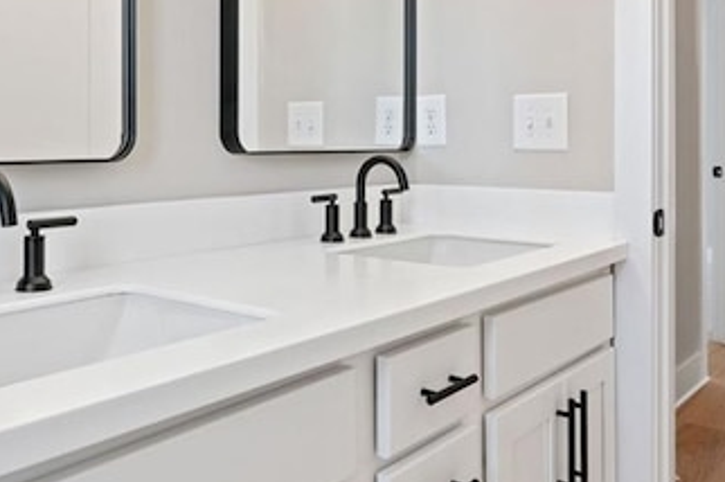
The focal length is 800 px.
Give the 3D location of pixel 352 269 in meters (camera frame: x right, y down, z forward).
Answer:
(-0.02, 0.04, 1.29)

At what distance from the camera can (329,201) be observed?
1.63 meters

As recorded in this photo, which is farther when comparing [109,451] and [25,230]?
[25,230]

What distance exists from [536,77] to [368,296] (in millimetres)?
884

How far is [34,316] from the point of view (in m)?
1.03

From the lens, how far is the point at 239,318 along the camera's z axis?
39.8 inches

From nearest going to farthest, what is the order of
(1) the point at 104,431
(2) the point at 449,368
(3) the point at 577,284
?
(1) the point at 104,431
(2) the point at 449,368
(3) the point at 577,284

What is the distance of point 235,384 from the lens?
78 centimetres

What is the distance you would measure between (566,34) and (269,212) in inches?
29.2

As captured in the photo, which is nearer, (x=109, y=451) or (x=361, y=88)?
(x=109, y=451)

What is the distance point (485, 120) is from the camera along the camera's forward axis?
184cm

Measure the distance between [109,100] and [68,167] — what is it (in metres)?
0.14

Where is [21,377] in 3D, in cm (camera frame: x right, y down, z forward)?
(-44, 18, 103)

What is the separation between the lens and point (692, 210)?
3381mm

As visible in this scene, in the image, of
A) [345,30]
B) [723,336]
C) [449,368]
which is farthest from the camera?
[723,336]

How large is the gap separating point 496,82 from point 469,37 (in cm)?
13

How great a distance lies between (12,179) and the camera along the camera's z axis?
45.7 inches

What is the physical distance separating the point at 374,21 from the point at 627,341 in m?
0.89

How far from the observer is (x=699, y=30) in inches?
131

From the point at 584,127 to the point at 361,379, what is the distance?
94 cm

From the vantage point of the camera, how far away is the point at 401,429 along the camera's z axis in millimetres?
1048

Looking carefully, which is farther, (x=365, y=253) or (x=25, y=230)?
(x=365, y=253)

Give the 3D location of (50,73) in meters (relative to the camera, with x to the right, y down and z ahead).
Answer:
(-0.49, -0.26, 1.20)
